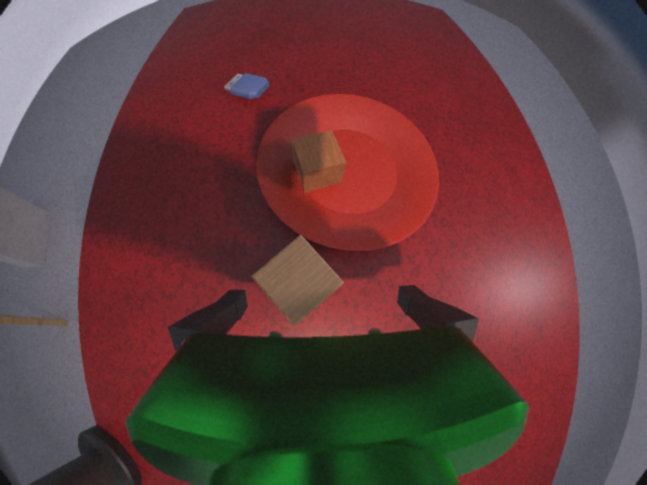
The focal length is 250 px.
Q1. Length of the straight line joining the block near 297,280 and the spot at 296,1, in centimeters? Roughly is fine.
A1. 52 cm

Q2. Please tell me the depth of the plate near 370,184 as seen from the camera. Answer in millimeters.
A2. 209 mm

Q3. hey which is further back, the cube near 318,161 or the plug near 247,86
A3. The plug

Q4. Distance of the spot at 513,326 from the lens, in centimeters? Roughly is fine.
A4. 19 cm

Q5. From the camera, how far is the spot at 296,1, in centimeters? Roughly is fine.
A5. 31 cm

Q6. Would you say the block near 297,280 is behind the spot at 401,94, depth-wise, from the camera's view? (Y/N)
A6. N

